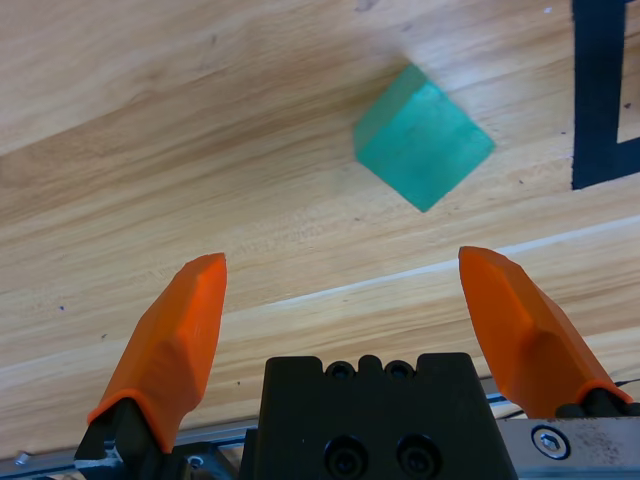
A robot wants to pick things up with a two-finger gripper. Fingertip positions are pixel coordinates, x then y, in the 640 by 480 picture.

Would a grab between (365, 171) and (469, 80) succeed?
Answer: Yes

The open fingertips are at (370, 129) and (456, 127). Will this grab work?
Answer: No

